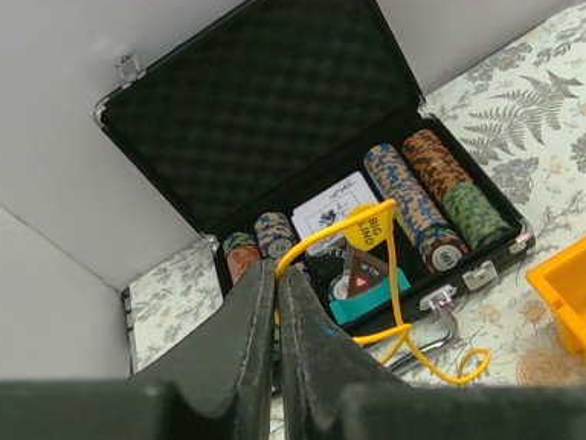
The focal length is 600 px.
1. Distance of the spot at pixel column 104, row 3 from the lens? No need to be exact. Write numbers in words.
fifty-six centimetres
2. Less than 100 centimetres between the lens and the spot at pixel column 568, row 223? True or false?
true
3. Is the spot at pixel column 489, row 278 set back farther from the camera than the spot at pixel column 504, row 138? True or false?
false
